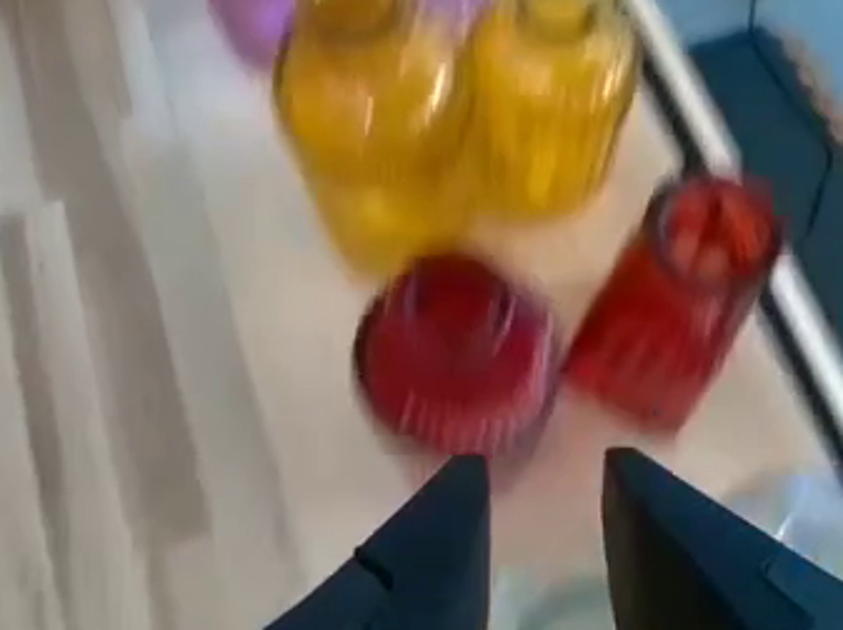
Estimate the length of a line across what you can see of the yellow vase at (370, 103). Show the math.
Real size: about 5.7 cm
Endpoints: (288, 138), (458, 66)
Size in the image = sqrt((458 - 288)^2 + (138 - 66)^2) = 185 px
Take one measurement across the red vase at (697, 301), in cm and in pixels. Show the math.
Real size: about 3.9 cm
Endpoints: (620, 257), (740, 325)
Size in the image = sqrt((740 - 620)^2 + (325 - 257)^2) = 138 px
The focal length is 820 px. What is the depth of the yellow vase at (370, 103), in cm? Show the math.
Depth = focal length * real size / size in the image = 820 * 5.7 / 185 = 25.3 cm
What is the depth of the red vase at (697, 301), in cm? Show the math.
Depth = focal length * real size / size in the image = 820 * 3.9 / 138 = 23.2 cm
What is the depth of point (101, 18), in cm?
54.8
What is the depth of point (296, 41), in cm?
23.8
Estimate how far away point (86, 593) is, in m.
0.428
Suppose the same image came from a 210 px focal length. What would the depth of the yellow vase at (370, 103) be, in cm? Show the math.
Depth = focal length * real size / size in the image = 210 * 5.7 / 185 = 6.5 cm
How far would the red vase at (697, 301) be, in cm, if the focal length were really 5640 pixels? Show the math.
Depth = focal length * real size / size in the image = 5640 * 3.9 / 138 = 159.4 cm
